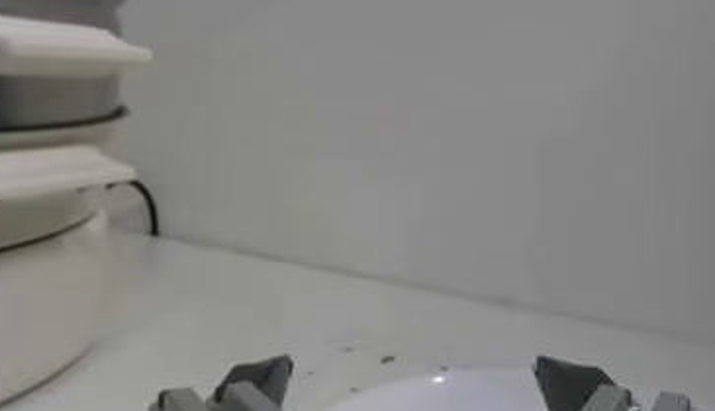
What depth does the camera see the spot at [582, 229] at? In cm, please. 53.7 centimetres
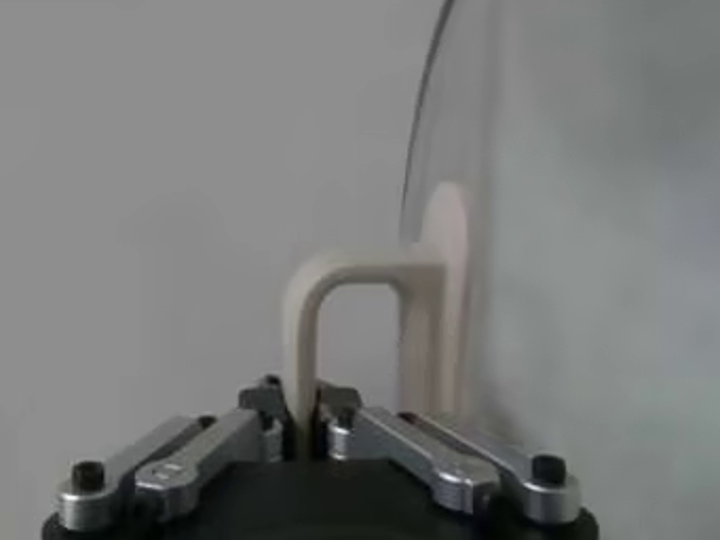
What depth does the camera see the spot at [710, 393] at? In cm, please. 30.2 centimetres
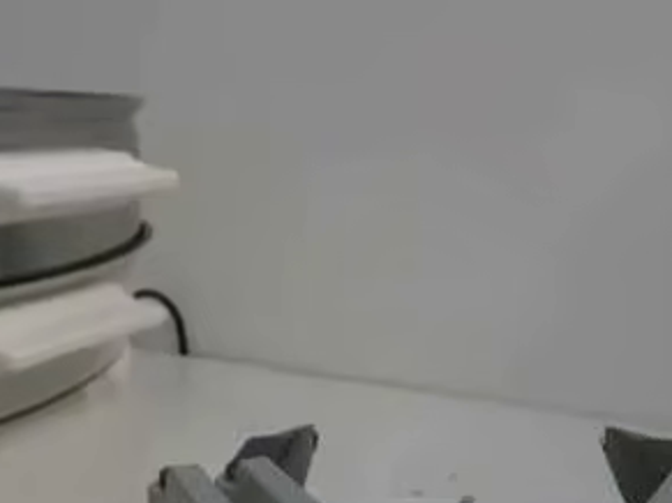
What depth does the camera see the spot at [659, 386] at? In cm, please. 53.3 centimetres
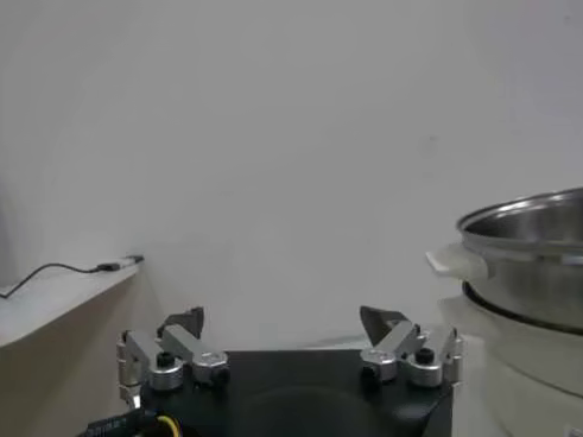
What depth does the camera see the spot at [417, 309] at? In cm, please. 69.8 centimetres
